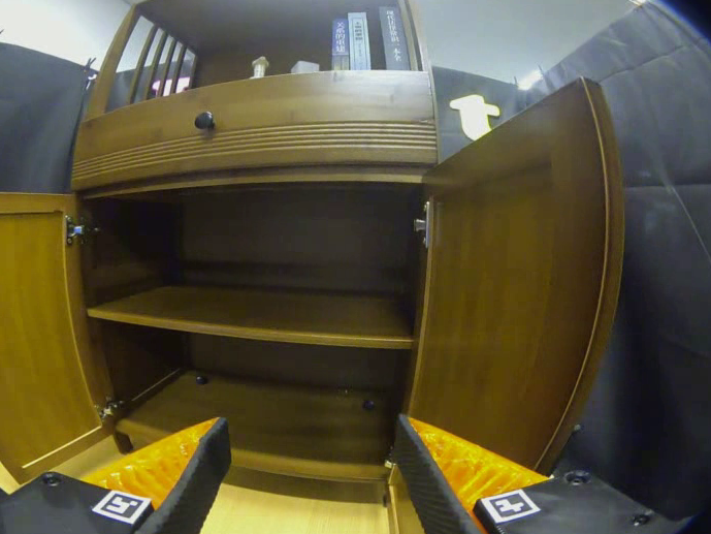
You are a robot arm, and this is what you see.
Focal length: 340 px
- proximity winner the bottom board at (270, 421) vs point (511, 422): Point (511, 422).
- point (104, 148) depth value: 0.37 m.
- the dark knob at (204, 121) depth from viewpoint: 0.35 m.
- farther target (point (360, 469), point (547, 420)): Point (360, 469).
- more remote of point (356, 399) and point (525, 119): Point (356, 399).
